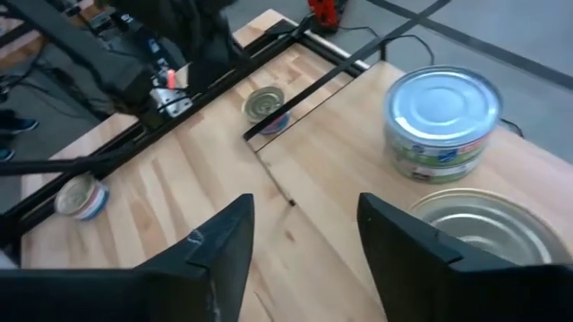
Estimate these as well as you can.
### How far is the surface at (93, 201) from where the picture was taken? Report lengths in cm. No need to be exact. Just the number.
55

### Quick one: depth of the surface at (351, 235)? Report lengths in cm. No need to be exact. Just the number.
26

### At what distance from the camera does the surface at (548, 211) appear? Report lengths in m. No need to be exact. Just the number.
0.23

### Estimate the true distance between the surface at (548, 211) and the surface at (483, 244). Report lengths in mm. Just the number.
118

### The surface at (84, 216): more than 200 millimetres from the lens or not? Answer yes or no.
yes

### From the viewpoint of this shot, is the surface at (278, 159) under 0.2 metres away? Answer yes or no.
no

